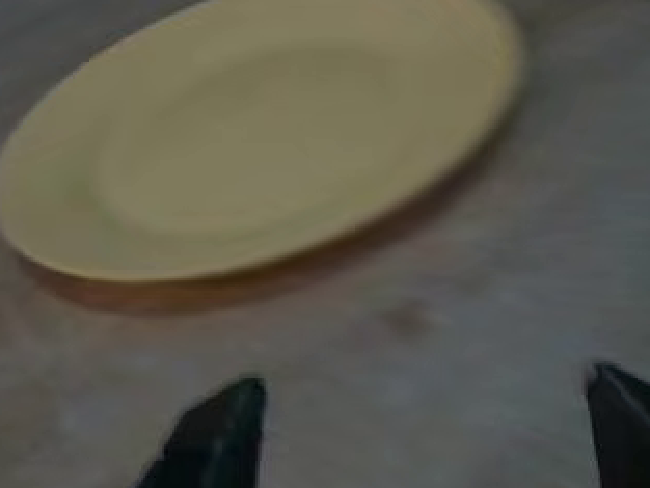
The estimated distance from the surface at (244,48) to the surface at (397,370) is 8.8 inches.
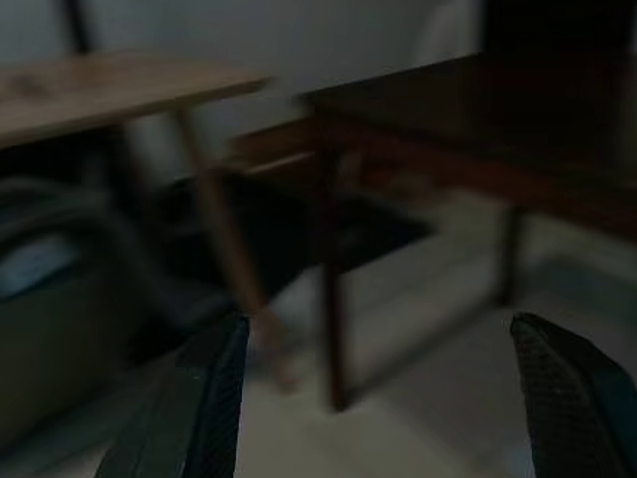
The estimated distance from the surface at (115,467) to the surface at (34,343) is 42.0 inches.
